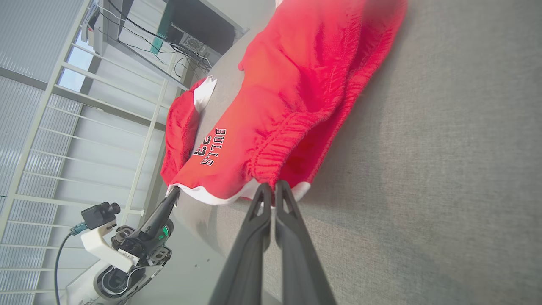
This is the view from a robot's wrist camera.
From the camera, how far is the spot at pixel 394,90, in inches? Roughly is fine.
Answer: Roughly 6 inches.
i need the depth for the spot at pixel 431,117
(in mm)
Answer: I'd estimate 136 millimeters.
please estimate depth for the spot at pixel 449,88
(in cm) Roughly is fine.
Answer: Its depth is about 13 centimeters.
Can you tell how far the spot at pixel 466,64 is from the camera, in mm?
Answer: It's roughly 127 millimeters from the lens.
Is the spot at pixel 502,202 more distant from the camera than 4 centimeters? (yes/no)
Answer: yes
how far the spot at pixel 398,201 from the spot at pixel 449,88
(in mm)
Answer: About 81 millimeters, straight-line.
